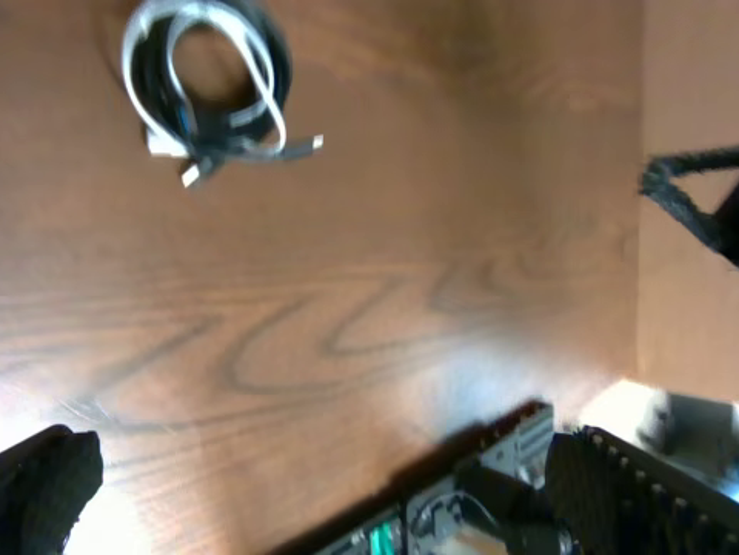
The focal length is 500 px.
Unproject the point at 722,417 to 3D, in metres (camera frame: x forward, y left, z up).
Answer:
(3.289, -2.195, -0.870)

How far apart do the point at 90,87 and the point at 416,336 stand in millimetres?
350

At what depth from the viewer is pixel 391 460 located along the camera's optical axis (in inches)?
19.20

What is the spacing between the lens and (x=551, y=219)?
681mm

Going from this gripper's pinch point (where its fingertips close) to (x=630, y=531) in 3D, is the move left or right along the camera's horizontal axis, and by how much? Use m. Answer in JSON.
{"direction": "right", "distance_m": 0.052}

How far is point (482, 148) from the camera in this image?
557 millimetres

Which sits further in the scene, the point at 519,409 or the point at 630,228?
the point at 630,228

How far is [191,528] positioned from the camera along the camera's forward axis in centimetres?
34.1

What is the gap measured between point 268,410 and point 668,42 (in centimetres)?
86.2

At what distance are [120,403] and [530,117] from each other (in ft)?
1.80

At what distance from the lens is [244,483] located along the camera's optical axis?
1.213 ft

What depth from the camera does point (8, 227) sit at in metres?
0.25

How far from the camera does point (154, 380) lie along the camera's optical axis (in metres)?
0.32

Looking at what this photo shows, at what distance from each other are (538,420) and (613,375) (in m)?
0.30

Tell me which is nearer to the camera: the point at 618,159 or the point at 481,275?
the point at 481,275

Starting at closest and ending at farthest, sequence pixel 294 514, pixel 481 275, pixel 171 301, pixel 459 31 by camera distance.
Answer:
pixel 171 301 < pixel 294 514 < pixel 459 31 < pixel 481 275

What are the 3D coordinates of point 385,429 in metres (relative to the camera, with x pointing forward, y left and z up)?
(0.477, -0.015, -0.144)

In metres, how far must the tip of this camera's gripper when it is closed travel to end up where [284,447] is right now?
0.32

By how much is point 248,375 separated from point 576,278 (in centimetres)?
54.7

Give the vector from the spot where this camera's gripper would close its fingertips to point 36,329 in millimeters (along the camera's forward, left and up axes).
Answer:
(170, 178, 5)

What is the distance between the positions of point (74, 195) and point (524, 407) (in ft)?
1.90

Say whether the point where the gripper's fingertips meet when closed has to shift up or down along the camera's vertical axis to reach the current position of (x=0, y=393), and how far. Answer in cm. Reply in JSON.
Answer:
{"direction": "down", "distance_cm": 3.0}

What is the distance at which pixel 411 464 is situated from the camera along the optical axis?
0.51 metres

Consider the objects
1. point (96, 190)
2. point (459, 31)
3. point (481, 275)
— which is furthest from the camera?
point (481, 275)

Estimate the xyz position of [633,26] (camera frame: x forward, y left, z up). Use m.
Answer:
(0.829, -0.419, 0.399)

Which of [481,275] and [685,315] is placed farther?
[685,315]

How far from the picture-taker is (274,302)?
0.38m
